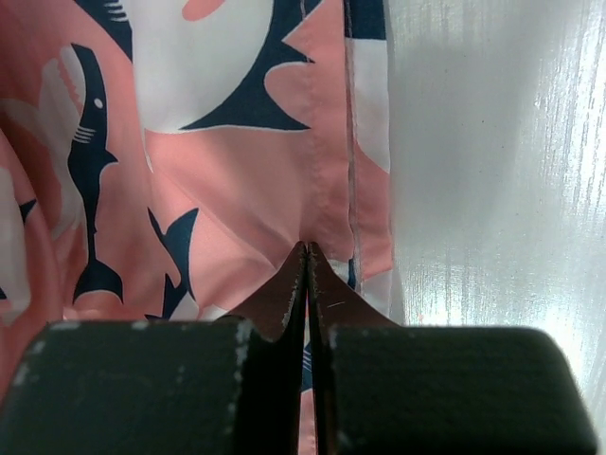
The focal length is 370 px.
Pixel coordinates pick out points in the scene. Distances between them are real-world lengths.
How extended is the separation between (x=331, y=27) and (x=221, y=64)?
0.039 meters

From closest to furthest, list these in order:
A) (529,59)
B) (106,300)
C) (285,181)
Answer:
(529,59), (285,181), (106,300)

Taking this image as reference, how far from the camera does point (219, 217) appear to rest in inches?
5.83

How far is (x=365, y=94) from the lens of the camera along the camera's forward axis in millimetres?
117

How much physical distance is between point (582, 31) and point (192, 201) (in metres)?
0.133

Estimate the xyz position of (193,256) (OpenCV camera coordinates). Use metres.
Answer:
(-0.048, 0.012, 0.160)

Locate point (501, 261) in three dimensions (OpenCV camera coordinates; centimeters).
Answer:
(6.8, 1.1, 12.8)

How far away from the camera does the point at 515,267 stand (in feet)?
0.415

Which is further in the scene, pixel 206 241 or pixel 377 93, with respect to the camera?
pixel 206 241

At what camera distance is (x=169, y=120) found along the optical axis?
0.141 m

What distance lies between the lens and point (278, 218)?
0.142m

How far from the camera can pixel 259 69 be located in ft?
0.399

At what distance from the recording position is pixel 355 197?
0.131m

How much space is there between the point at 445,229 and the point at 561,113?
4.9 centimetres

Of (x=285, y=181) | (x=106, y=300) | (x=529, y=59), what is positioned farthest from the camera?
(x=106, y=300)

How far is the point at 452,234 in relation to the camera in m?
0.131

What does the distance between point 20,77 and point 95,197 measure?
56 mm

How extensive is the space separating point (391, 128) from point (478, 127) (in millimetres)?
26

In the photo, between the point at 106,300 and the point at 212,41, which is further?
the point at 106,300

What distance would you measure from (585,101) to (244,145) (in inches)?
4.03

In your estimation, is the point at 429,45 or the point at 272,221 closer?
the point at 429,45

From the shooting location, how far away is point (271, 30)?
0.116 meters

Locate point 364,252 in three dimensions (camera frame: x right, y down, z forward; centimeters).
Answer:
(2.2, 0.9, 13.9)
